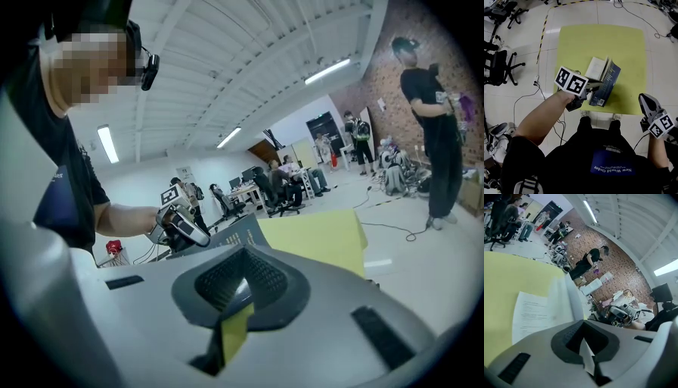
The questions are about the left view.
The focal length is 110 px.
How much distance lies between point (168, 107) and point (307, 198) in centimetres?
363.0

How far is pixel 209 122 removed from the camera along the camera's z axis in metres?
2.977

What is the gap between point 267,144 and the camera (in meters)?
5.356

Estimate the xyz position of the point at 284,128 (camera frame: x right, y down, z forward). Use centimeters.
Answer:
(242.6, -365.7, 596.3)

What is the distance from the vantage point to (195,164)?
148.30 inches

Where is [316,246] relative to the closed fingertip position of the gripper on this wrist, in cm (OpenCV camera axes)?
(23.3, 11.6, 19.0)

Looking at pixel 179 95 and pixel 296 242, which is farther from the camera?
pixel 179 95

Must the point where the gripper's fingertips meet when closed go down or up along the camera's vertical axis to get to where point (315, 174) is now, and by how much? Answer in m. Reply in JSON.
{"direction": "up", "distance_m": 0.444}

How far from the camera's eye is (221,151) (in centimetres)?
474.4

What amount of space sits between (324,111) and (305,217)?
8.361 meters

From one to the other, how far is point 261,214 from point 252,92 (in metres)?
3.147

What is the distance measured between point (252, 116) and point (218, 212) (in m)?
3.475

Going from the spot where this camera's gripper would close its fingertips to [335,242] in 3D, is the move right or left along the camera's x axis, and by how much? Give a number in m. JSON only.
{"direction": "right", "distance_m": 0.277}

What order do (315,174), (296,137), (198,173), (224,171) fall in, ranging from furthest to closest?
1. (296,137)
2. (224,171)
3. (198,173)
4. (315,174)

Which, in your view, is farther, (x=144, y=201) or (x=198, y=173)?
(x=198, y=173)

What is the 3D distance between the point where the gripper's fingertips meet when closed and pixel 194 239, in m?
0.159

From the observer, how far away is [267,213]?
2.773 meters

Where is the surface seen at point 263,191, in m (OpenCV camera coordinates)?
(0.390, -0.001, 2.146)

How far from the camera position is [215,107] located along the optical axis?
218.8 cm

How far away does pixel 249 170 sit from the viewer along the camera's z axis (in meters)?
3.624

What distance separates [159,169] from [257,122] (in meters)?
3.613

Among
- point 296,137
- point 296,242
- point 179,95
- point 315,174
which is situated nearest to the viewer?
point 296,242

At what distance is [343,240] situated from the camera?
9.90 inches

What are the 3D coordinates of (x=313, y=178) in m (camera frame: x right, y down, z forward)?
(1.559, -0.286, 2.296)

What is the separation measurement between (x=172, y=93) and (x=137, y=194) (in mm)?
2606

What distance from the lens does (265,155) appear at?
18.426 feet
